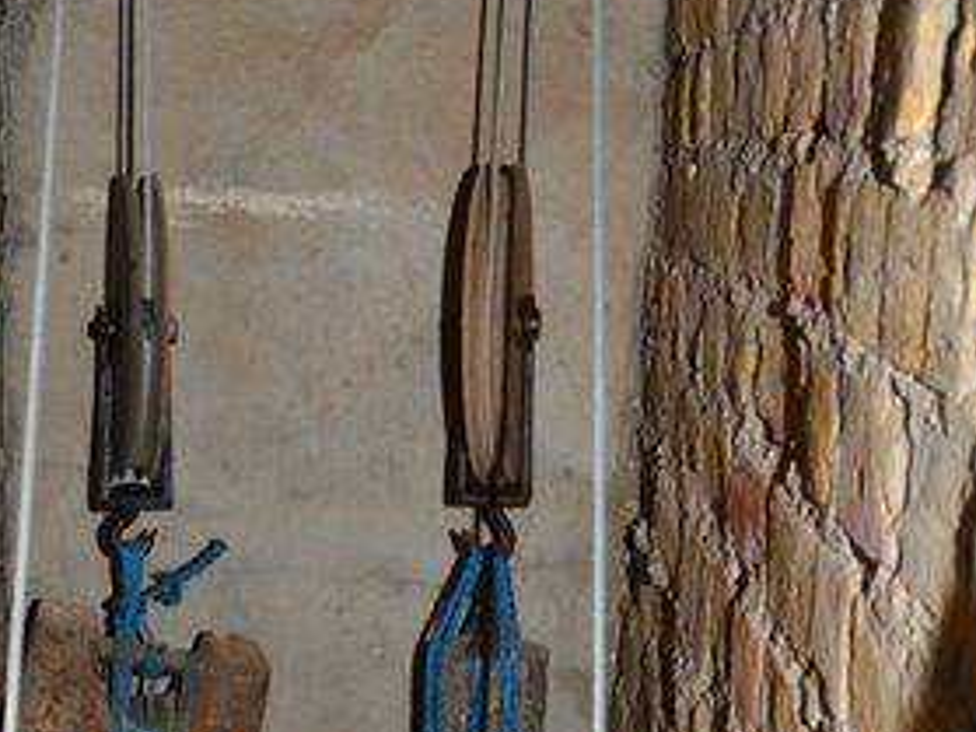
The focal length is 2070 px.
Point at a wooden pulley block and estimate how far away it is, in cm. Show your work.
Pixel: (494, 334)
Opposite edges: (494, 166), (494, 502)
Size in the image = 502 − 166 = 336 px
Actual size ≈ 23.8 cm
Depth = focal length × actual size / size in the image = 2070 × 23.8 / 336 = 146.6 cm
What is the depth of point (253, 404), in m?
1.705
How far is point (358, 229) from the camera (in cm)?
166.1
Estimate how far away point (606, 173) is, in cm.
161.5
